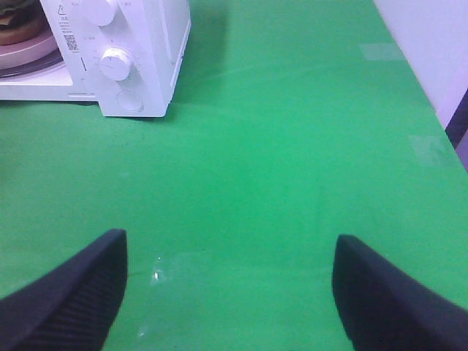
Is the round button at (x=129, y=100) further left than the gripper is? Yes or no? Yes.
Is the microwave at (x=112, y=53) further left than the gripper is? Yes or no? Yes.
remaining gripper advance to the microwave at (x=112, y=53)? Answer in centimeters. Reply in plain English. Measured along the approach axis, the fingertips are short of the microwave at (x=112, y=53) by 36.4 cm.
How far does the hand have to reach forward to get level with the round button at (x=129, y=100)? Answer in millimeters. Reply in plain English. Only counting the approach direction, the round button at (x=129, y=100) is forward of the fingertip plane by 404 mm.
